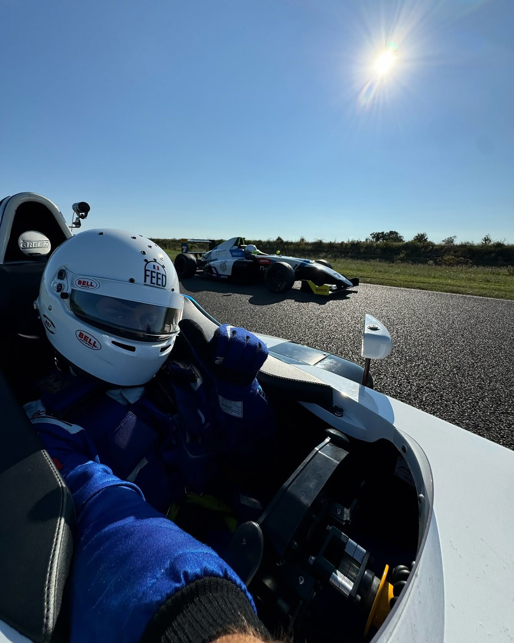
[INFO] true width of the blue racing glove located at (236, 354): 11.3 centimeters
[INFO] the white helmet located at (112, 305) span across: 24.8 centimeters
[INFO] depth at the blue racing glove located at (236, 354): 69.8 centimeters
